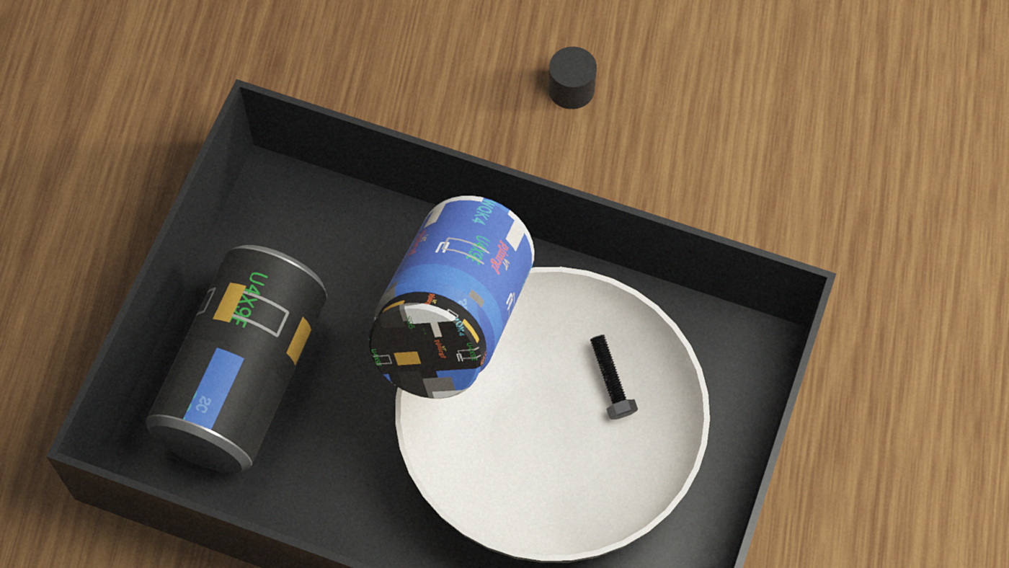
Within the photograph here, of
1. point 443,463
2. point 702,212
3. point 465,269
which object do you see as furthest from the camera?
point 702,212

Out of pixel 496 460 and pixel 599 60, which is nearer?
pixel 496 460

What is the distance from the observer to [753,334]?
1.11 m

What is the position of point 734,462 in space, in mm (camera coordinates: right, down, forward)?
(137, 106, 1072)

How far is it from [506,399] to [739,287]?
15.7cm

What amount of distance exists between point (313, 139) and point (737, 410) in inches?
12.26

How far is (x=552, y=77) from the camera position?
3.798ft

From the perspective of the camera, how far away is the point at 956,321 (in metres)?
1.12

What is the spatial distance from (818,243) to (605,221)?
14.9 cm

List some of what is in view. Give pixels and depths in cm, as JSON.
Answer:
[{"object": "jar", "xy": [451, 298], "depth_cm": 95.3}, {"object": "can", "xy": [237, 359], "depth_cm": 102.9}]

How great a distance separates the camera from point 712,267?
1085mm

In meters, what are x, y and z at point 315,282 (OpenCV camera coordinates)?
(-0.112, -0.001, 1.066)

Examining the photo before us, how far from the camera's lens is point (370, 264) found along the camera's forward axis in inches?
44.36

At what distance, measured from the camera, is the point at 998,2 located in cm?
121.7

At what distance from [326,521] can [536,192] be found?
0.23 meters

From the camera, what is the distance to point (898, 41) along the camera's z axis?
1.20m

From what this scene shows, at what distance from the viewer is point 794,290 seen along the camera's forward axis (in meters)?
1.07

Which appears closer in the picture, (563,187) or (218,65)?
(563,187)
